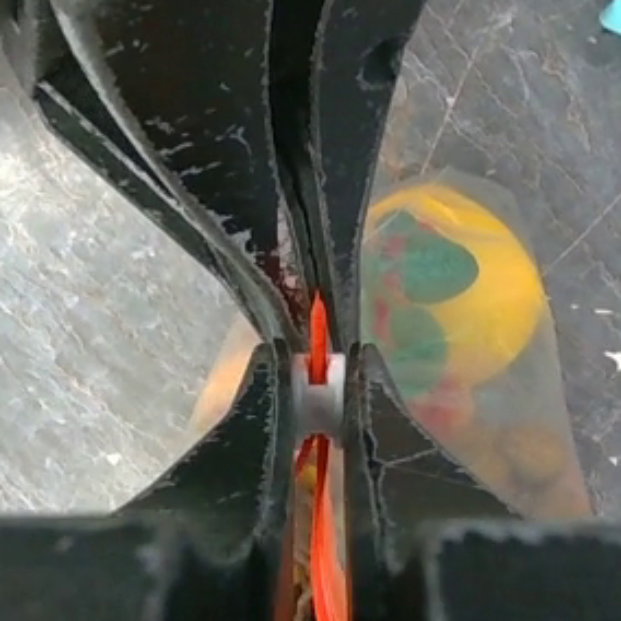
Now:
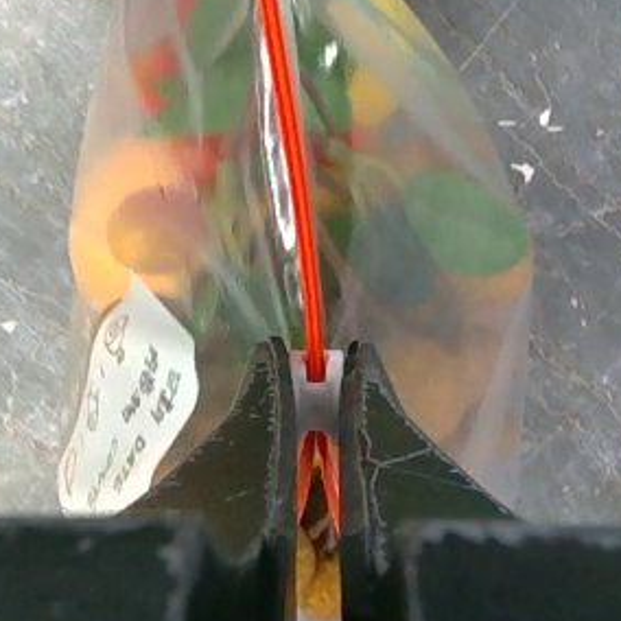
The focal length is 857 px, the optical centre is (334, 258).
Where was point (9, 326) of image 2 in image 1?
[114, 459]
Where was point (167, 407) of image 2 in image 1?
hidden
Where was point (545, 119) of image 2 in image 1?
out of view
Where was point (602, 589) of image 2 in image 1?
on the gripper
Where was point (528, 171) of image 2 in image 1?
out of view
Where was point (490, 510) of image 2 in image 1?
on the gripper
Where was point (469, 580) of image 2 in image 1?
on the gripper
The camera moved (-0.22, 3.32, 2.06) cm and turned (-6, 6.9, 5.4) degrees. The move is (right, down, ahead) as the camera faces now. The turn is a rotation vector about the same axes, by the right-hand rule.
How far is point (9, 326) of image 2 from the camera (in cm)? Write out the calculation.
In image 1: (114, 459)
Lens distortion: small
With the camera's turn undone = (114, 459) rotated by (6, -6.9, -5.4) degrees = (22, 397)
Disparity in y = 397 - 326 = 71 px
Pixels from centre = 397 - 258 = 139 px
Depth = (focal length * move down - pixels from centre * move ahead) / disparity = (857 * 3.32 - 139 * 2.06) / 71 = (2845.24 - 286.34) / 71 = 2558.9 / 71 = 36.0 cm
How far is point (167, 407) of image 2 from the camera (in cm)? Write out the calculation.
In image 1: hidden, so can't triangulate
Estimated depth ~ 18.1 cm
